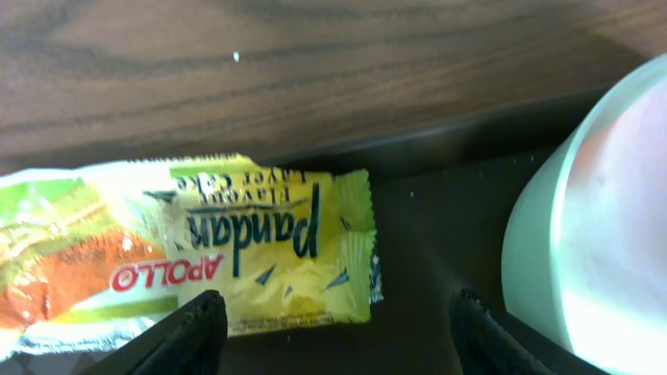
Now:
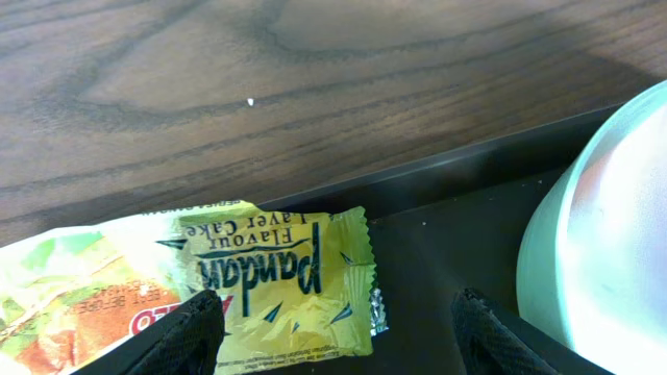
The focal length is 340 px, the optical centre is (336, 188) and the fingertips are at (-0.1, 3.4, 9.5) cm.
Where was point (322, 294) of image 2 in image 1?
[317, 259]
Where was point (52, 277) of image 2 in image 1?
[24, 224]
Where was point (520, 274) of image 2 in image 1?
[507, 250]
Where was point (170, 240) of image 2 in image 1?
[158, 192]
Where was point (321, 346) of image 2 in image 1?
[315, 311]
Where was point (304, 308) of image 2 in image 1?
[299, 272]
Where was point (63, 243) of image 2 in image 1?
[37, 188]
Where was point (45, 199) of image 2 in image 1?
[3, 146]
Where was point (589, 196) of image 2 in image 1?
[589, 165]
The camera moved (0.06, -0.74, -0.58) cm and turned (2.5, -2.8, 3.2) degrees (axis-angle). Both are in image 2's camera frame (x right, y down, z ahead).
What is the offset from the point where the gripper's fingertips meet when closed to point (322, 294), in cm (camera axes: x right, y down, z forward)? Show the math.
Same point in image 1: (317, 259)
Lens distortion: too large to triangulate
Depth ≈ 11.5 cm
Right of the camera = (x - centre x) · depth / focal length = (322 - 336) · 11.5 / 340 = -0.5 cm
Down from the camera = (y - centre y) · depth / focal length = (294 - 188) · 11.5 / 340 = 3.6 cm
From the fingertips = (right, down, depth) - fingertips = (-0.5, 3.6, 11.5) - (-0.1, 3.4, 9.5) = (-0.4, 0.2, 2.0) cm
Is that point where the fingertips would close? no
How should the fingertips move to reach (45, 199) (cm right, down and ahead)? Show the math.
Same point in image 1: (3, 146)
Lens distortion: small
Corrected for the turn = (3, 146) rotated by (-2.5, 2.8, -3.2) degrees = (34, 180)
Shift in y = 180 - 199 = -19 px
Pixels from centre = 180 - 188 = -8 px
Depth = (focal length · move down - pixels from centre · move ahead) / shift = (340 · (-0.74) - (-8) · (-0.58)) / (-19) = (-251.6 - 4.64) / (-19) = -256.24 / (-19) = 13.5 cm
Right of the camera ≈ -11.7 cm
Down from the camera ≈ 0.5 cm
From the fingertips = (right, down, depth) - fingertips = (-11.7, 0.5, 13.5) - (-0.1, 3.4, 9.5) = (-11.6, -2.9, 4.0) cm
Is that point where the fingertips would close? no
